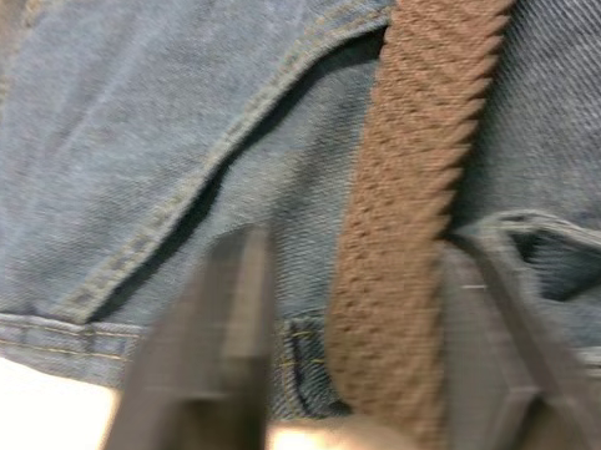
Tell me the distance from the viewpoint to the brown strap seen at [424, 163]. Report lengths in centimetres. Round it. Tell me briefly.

Depth: 10 cm.

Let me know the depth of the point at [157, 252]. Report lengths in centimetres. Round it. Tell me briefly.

Approximately 15 cm.

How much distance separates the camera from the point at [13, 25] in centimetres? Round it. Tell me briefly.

26 cm, roughly.

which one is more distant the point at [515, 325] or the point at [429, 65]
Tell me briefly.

Looks like the point at [429, 65].

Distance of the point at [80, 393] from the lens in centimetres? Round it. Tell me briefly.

Estimated at 18 cm.

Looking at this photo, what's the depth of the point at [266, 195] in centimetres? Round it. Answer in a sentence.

Its depth is about 13 cm.

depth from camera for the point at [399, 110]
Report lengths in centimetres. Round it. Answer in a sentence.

I'd estimate 11 cm.

